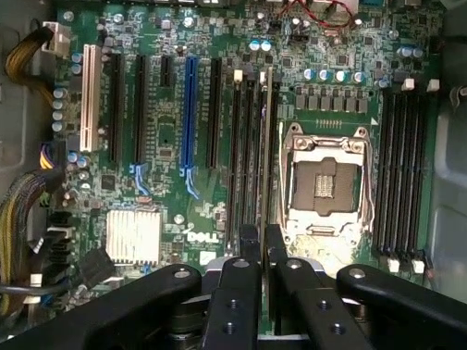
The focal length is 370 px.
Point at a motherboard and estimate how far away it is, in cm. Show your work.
Pixel: (205, 122)
Edges: (53, 132), (433, 136)
Size in the image = √((433 - 53)² + (136 - 132)²) = 380 px
Real size ≈ 31.7 cm
Depth = focal length · real size / size in the image = 370 · 31.7 / 380 = 30.9 cm
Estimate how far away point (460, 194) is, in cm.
26.9
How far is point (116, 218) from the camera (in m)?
0.297
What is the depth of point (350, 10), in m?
0.269
